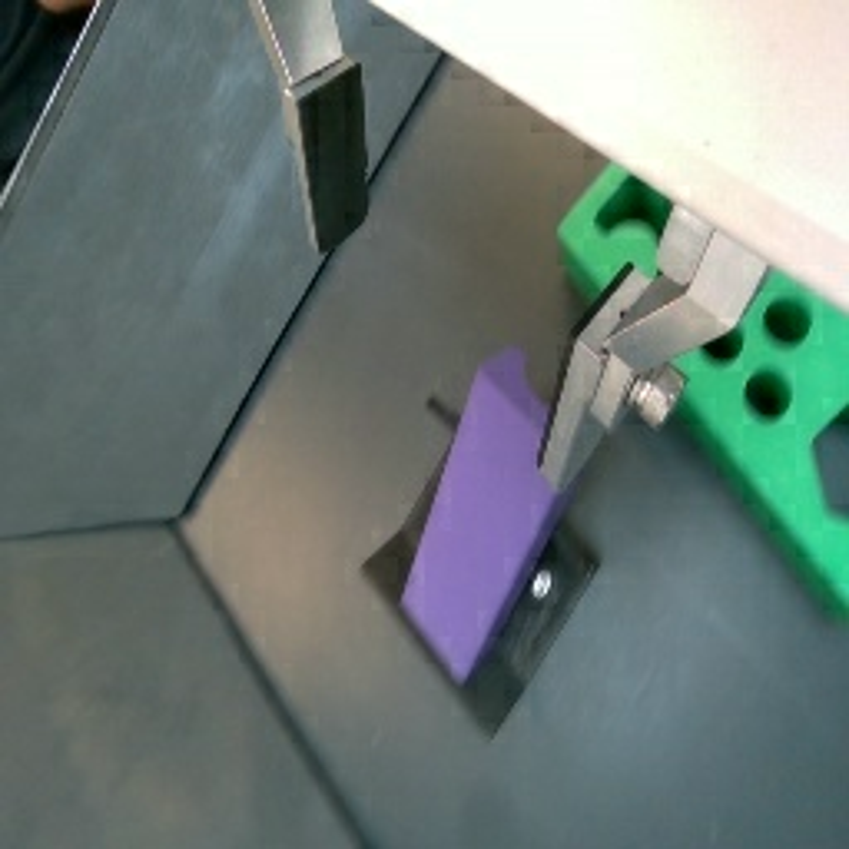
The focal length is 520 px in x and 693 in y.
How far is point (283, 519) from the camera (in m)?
0.434
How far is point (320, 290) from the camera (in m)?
0.449
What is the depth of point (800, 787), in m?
0.286
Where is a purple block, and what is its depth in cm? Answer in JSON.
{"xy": [492, 512], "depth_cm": 27.3}
